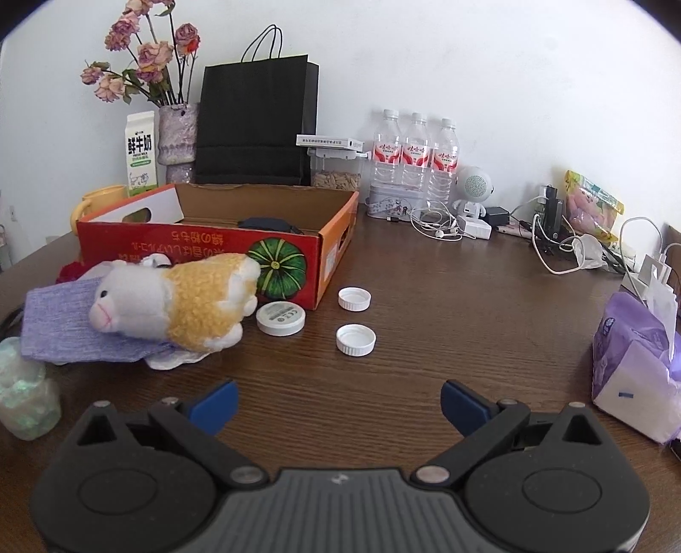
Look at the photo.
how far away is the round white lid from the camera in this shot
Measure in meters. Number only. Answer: 0.256
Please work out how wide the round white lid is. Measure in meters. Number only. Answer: 0.041
